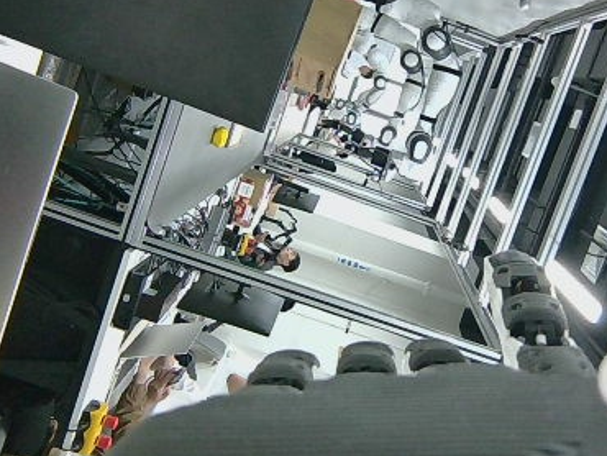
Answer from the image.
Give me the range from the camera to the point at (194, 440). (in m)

approximately 0.091m

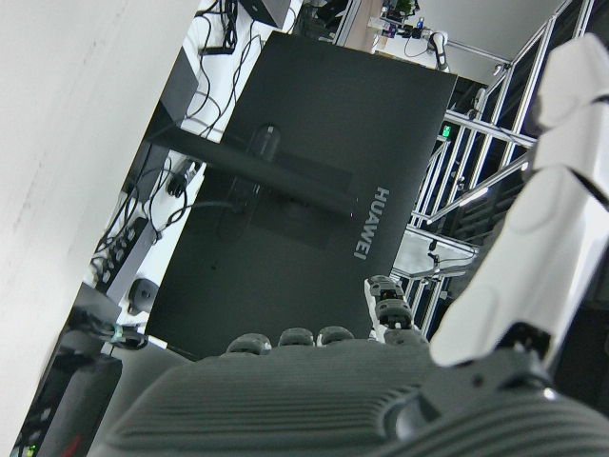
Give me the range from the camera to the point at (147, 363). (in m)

approximately 0.775m

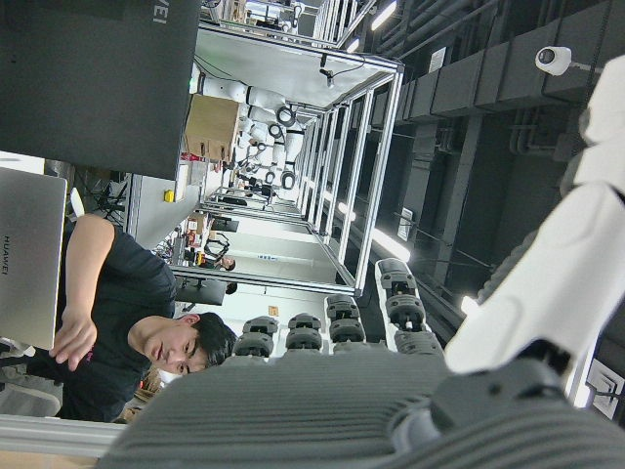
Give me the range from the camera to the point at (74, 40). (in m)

approximately 0.632m

